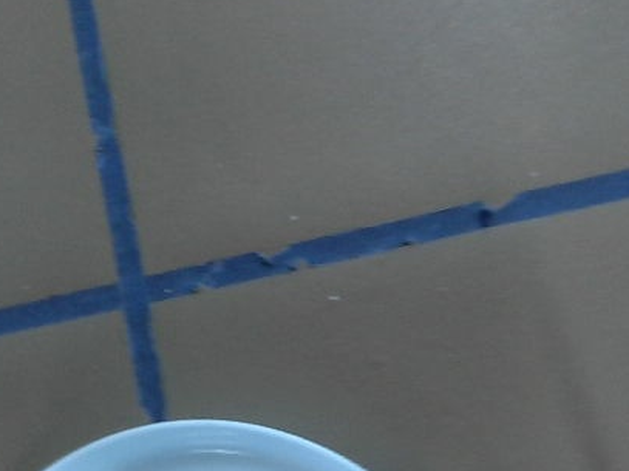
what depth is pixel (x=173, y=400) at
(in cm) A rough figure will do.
Estimated at 25 cm.
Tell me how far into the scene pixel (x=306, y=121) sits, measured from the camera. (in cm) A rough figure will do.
26 cm from the camera.
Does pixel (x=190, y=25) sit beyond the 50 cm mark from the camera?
Nope.
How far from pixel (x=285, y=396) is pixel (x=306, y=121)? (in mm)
Close to 99 mm.
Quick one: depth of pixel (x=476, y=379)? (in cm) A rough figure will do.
About 24 cm.
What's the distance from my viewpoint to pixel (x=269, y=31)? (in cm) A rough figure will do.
That's 27 cm.
